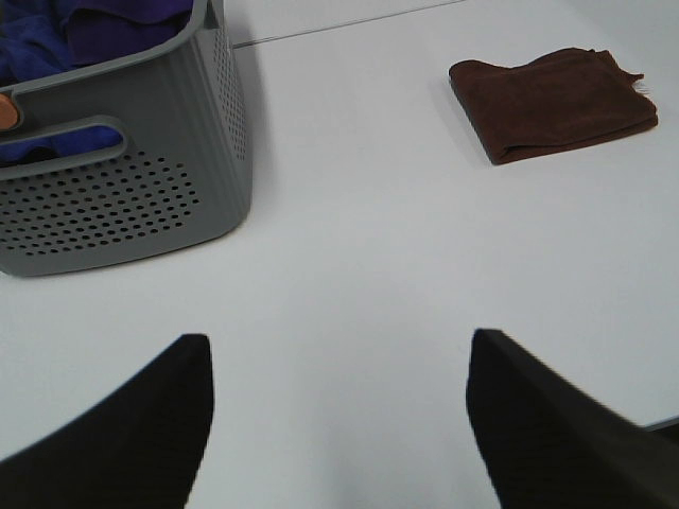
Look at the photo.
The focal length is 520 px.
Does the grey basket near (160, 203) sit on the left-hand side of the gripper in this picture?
yes

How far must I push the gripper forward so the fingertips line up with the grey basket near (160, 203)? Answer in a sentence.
To be level with the grey basket near (160, 203), the gripper must still advance 29.8 centimetres.

